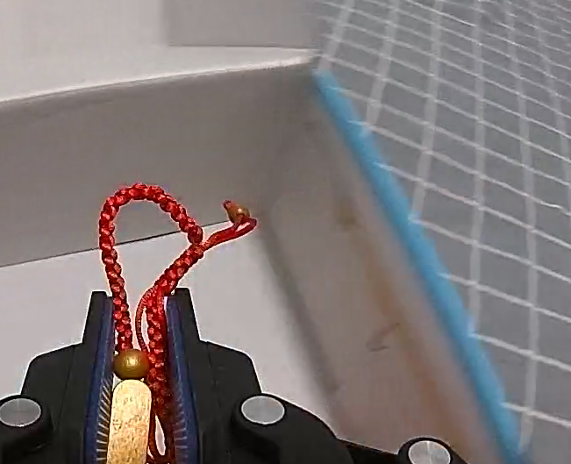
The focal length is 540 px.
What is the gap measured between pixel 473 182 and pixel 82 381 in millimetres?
373

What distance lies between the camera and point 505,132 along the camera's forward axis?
458mm

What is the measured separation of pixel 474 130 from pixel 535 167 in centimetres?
6.6

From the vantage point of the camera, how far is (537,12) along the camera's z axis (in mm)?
652

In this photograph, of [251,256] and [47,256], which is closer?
[47,256]

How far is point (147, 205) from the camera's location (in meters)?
0.27

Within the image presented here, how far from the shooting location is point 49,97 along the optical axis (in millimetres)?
182

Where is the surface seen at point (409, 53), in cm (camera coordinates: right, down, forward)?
(12.6, -16.6, 49.4)

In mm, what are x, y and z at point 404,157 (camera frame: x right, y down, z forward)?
(91, -53, 397)

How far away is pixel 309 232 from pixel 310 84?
0.248 feet

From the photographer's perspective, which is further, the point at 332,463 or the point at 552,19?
the point at 552,19

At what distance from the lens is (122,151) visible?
0.22 metres

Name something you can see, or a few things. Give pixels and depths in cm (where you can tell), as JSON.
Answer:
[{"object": "red braided cord bracelet", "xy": [141, 273]}, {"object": "gold bar charm", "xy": [126, 449], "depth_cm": 8.1}]

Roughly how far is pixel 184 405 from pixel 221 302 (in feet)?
0.69

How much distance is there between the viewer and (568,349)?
1.081 feet

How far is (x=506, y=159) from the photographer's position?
43.3cm

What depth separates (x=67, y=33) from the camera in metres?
0.37
